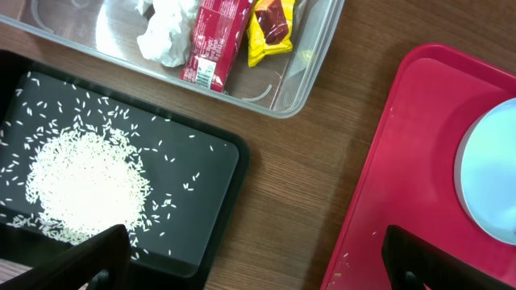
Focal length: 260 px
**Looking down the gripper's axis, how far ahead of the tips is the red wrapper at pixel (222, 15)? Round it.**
21 cm.

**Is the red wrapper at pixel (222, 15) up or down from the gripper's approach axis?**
To aim directly at the red wrapper at pixel (222, 15), the end effector must shift, in its own frame, up.

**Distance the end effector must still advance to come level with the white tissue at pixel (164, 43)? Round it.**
Still 18 cm.

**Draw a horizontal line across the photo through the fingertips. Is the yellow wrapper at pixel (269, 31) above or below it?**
In the photo, the yellow wrapper at pixel (269, 31) is above the fingertips.

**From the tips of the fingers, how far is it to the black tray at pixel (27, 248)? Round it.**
The gap is 31 cm.

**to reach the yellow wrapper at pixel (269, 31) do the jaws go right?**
yes

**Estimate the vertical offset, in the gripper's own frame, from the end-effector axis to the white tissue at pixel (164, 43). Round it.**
The up/down offset of the white tissue at pixel (164, 43) from the tool axis, in the end effector's frame, is 5 cm up.

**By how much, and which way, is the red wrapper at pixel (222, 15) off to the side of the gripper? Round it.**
My estimate is 3 cm to the left.

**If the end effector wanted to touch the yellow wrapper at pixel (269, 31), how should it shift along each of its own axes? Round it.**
Go 1 cm to the right, 6 cm up and 22 cm forward.

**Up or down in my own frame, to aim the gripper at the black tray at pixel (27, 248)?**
In the gripper's frame, the vertical direction toward the black tray at pixel (27, 248) is down.

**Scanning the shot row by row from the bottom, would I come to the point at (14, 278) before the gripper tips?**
Yes.

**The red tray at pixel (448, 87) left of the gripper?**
no

